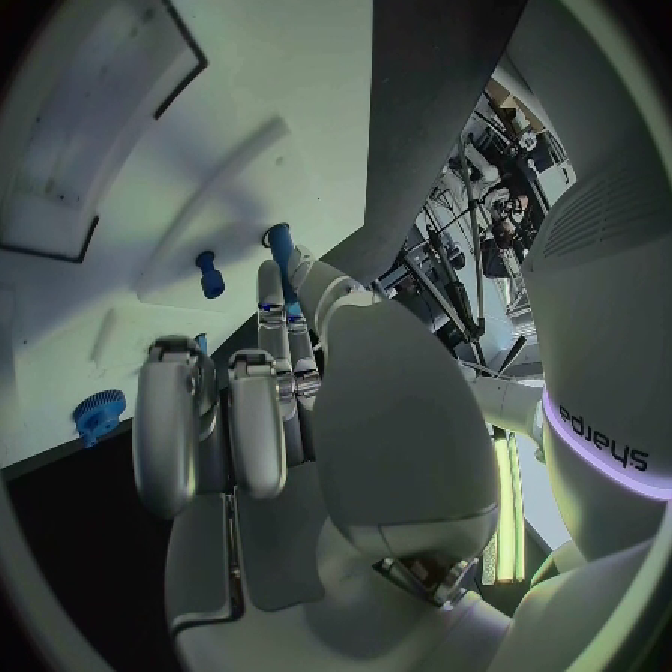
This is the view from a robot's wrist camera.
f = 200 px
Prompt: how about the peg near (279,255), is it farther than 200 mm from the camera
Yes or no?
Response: no

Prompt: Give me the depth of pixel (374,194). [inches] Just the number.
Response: 7.3

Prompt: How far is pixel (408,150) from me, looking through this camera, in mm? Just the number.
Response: 147

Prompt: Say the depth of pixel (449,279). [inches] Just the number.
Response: 25.4

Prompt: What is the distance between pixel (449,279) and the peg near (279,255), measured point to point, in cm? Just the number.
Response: 69.3

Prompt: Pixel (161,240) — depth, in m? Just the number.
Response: 0.074

